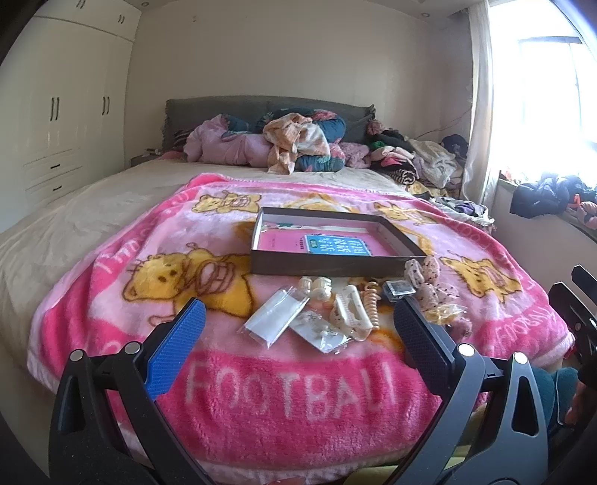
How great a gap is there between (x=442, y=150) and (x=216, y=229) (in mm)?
2103

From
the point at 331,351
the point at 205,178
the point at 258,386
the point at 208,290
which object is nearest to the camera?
the point at 258,386

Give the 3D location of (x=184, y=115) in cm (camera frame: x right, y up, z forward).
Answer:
(-115.3, 124.1, 189.5)

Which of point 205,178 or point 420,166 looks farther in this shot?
point 420,166

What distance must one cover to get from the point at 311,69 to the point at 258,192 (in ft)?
6.76

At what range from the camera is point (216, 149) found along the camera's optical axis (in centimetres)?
142.4

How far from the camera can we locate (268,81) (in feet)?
6.62

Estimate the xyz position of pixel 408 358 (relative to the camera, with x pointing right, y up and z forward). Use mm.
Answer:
(129, -142, 221)

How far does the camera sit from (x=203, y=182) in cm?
82.2

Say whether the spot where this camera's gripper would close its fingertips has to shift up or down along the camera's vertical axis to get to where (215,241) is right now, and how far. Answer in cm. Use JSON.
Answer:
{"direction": "up", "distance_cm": 2.7}

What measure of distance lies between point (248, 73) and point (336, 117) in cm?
128.2

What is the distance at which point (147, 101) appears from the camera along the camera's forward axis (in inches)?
76.18

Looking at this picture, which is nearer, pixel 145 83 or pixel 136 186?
pixel 136 186

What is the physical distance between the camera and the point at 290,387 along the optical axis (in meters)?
0.19

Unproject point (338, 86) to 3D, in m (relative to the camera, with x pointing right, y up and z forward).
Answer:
(0.429, 1.619, 2.064)

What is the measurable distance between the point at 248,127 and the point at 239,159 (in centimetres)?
69.1

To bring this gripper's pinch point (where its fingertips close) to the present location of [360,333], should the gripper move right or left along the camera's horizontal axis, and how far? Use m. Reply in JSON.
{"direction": "right", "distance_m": 0.073}

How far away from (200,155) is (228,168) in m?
0.40

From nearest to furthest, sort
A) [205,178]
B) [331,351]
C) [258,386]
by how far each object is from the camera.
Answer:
[258,386] → [331,351] → [205,178]

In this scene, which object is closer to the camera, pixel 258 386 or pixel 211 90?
pixel 258 386

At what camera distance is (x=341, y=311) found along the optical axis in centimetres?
25.5

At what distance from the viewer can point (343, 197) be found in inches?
31.59

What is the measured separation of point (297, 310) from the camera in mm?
263

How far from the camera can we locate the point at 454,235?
579 millimetres

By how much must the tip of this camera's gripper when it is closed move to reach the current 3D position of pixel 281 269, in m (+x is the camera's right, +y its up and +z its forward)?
(-0.024, -0.013, 0.208)

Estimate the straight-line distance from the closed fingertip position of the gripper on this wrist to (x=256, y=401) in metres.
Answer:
0.13

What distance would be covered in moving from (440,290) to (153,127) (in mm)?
2967
